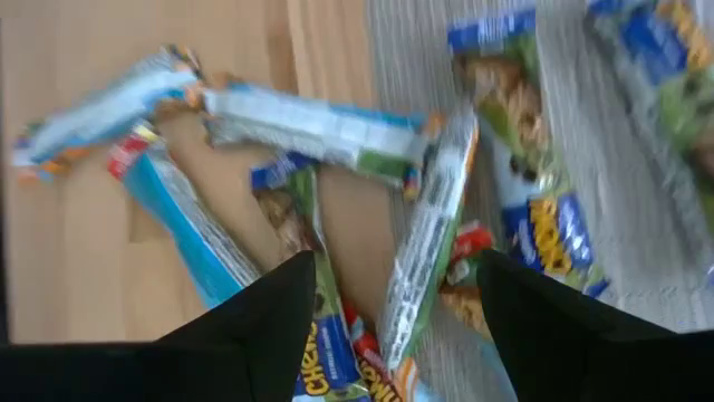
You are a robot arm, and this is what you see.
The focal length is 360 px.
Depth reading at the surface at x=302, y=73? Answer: about 201 mm
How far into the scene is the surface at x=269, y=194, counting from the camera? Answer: about 187 mm
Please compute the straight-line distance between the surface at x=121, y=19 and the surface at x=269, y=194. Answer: about 170 mm
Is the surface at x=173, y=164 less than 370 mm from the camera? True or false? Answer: true
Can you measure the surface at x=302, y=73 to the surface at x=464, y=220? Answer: about 119 mm
